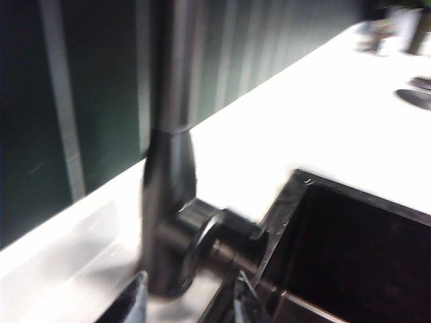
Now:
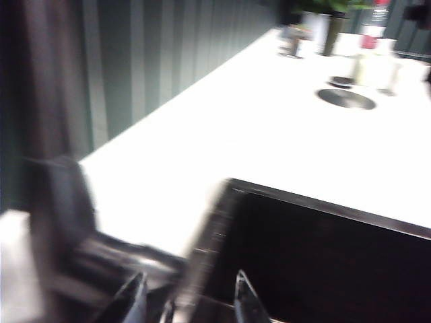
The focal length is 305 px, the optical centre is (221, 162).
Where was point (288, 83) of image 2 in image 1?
[366, 81]
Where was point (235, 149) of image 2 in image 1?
[305, 143]
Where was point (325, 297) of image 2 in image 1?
[383, 299]
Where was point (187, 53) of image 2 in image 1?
[268, 47]
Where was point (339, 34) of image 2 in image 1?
[428, 33]
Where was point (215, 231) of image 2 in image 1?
[283, 216]
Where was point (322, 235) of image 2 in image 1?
[389, 236]
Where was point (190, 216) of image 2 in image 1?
[259, 199]
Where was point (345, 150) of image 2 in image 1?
[424, 155]
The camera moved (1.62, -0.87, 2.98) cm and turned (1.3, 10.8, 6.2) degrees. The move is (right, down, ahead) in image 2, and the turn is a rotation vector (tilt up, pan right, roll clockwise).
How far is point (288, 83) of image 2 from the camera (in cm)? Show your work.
Same point in image 1: (366, 81)
Lens distortion: small
With the camera's turn undone = (366, 81) rotated by (-1.3, -10.8, -6.2) degrees = (292, 82)
Shift in x = 292 - 288 = 4 px, too small to triangulate
Depth ≈ 84.4 cm
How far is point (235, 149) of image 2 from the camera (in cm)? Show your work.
Same point in image 1: (305, 143)
Lens distortion: small
With the camera's turn undone = (305, 143) rotated by (-1.3, -10.8, -6.2) degrees = (244, 145)
Shift in x = 244 - 235 = 9 px, too small to triangulate
Depth ≈ 48.1 cm
